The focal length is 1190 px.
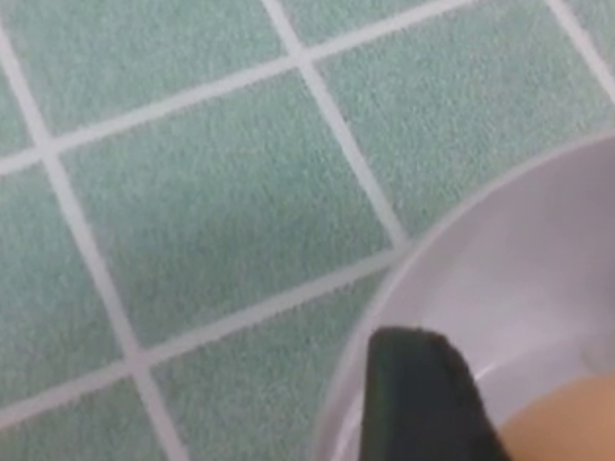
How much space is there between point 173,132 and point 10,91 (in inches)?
1.20

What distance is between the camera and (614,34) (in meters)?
0.227

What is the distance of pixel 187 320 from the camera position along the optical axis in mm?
195

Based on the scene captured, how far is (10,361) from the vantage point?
0.191 m

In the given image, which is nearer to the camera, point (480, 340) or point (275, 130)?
point (480, 340)

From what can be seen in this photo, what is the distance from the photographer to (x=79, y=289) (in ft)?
0.644

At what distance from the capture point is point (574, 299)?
18.8cm

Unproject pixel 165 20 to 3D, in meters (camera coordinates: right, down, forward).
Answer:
(-0.026, -0.039, 0.219)

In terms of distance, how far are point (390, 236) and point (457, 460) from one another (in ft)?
0.378

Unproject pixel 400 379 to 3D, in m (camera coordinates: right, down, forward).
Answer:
(0.008, 0.013, 0.103)

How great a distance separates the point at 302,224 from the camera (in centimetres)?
20.3

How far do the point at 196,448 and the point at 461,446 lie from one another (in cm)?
10.2

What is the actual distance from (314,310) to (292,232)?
0.048 ft

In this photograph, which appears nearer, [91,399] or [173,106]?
[91,399]

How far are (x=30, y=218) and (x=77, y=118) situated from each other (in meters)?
0.021

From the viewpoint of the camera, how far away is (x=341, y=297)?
7.77 inches

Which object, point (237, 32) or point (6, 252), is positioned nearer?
point (6, 252)

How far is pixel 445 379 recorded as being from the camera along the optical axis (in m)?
0.103

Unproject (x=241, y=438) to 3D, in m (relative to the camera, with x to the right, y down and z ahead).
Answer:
(-0.010, 0.032, 0.187)

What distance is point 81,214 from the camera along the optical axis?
20.2 centimetres

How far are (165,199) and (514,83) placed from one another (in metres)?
0.067
